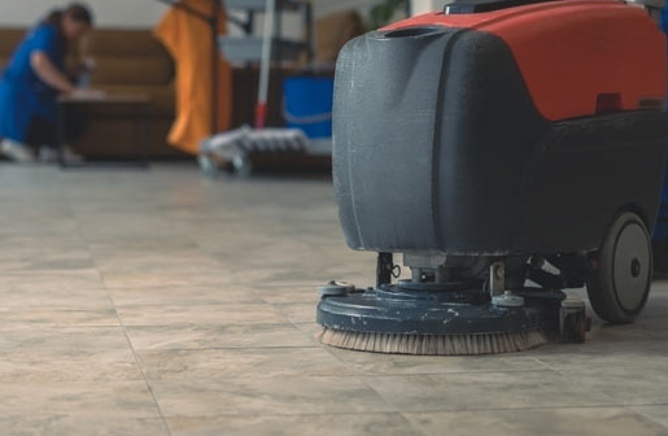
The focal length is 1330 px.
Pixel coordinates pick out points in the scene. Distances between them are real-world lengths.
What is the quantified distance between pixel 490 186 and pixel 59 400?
1.98ft

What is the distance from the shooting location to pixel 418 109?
67.7 inches

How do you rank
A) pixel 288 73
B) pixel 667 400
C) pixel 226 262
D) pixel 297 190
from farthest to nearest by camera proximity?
pixel 288 73 → pixel 297 190 → pixel 226 262 → pixel 667 400

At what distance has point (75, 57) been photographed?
8.93 m

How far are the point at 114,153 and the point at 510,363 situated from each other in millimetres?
6527

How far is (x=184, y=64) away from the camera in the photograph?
6.54 meters

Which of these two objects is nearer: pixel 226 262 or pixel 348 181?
pixel 348 181

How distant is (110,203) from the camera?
4.52 metres

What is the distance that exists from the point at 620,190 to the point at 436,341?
1.20 feet

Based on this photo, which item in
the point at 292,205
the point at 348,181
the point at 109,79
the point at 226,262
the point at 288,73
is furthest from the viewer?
the point at 109,79

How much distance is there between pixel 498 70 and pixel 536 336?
0.37m

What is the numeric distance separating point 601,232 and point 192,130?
15.6ft

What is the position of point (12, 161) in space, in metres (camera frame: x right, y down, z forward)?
(-1.92, -0.34, 7.92)

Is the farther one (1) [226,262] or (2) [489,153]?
(1) [226,262]

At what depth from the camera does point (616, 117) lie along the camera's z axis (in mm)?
1840

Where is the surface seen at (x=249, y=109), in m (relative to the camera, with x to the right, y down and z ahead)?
(-0.46, -0.59, 7.23)

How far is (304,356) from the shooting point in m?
1.76

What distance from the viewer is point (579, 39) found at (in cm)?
177

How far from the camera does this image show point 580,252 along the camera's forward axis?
74.9 inches

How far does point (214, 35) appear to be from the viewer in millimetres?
6332

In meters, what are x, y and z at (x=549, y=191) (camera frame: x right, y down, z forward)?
(0.28, -0.03, 1.75)

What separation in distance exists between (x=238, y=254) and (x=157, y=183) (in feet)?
9.05

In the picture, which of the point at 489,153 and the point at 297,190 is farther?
the point at 297,190
